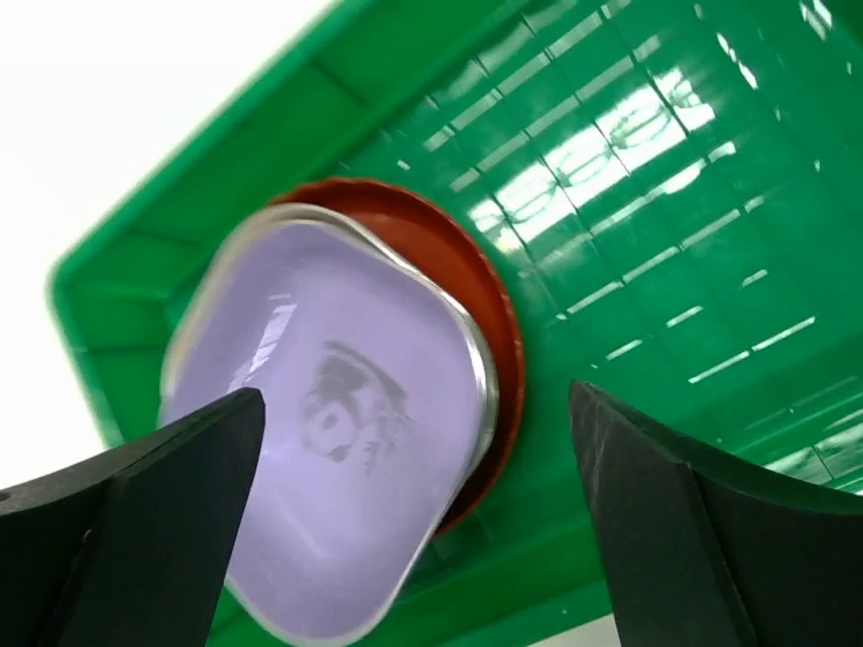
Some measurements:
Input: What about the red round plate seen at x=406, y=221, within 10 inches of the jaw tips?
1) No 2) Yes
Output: 2
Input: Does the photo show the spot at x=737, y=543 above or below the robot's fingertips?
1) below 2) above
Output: 1
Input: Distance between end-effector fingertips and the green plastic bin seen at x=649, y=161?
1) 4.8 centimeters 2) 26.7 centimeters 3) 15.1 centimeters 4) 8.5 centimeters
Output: 3
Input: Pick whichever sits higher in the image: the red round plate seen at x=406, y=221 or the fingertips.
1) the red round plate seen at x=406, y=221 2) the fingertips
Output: 1
